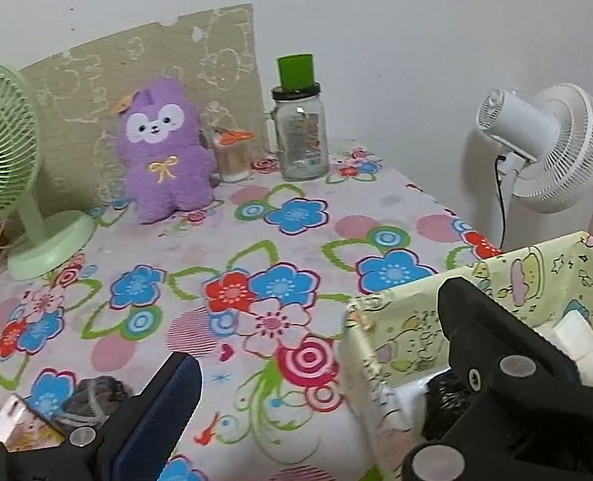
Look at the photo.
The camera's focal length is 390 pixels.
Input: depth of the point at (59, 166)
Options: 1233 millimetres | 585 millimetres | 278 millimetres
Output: 585 millimetres
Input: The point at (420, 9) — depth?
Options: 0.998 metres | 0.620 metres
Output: 0.620 metres
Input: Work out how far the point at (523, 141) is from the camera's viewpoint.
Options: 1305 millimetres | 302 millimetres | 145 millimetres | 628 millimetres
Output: 628 millimetres
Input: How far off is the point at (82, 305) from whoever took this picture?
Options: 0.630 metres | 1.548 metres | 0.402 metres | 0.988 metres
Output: 0.402 metres
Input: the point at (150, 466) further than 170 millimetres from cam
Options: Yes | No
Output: No
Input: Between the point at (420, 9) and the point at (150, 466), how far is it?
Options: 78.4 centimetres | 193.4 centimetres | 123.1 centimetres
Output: 78.4 centimetres
